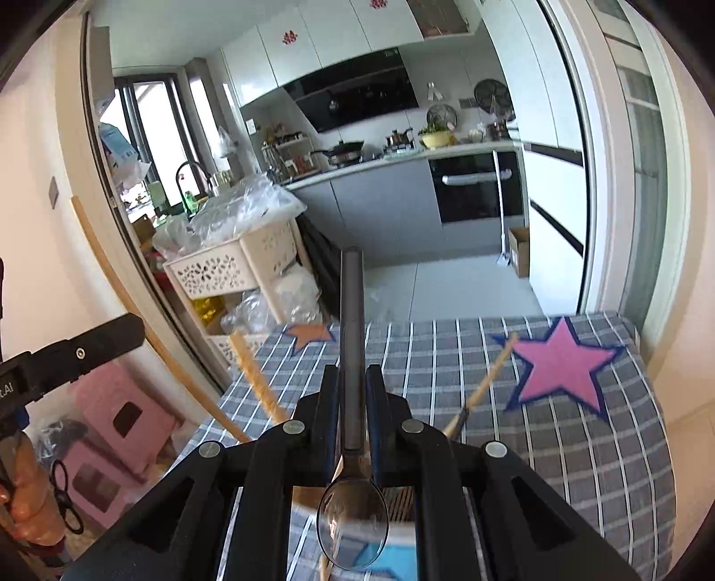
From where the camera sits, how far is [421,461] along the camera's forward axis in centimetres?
6.2

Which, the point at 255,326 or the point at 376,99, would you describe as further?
the point at 376,99

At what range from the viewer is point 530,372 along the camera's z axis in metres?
0.328

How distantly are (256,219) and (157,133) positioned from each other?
5.978 feet

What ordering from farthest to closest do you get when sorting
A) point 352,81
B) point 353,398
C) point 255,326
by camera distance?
point 352,81 → point 255,326 → point 353,398

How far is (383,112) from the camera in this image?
5.682 feet

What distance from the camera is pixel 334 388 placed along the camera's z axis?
3.98 inches

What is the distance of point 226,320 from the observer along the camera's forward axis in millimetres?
775

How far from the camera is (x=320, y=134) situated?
1976 mm

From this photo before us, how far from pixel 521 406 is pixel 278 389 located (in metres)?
0.396

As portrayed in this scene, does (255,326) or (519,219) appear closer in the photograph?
(255,326)

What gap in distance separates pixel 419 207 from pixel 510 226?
2.093 ft

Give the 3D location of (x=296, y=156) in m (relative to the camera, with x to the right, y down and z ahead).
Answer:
(-0.455, -1.261, 2.056)

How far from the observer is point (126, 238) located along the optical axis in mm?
661

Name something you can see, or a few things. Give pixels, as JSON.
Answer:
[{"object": "utensil handle", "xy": [487, 385]}, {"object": "dark-handled metal spoon", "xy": [351, 514]}]

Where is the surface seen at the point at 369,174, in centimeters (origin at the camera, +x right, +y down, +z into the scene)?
(13.0, -85.7, 164.8)

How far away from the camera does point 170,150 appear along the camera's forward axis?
5.037 feet

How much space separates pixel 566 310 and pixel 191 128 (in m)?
2.723
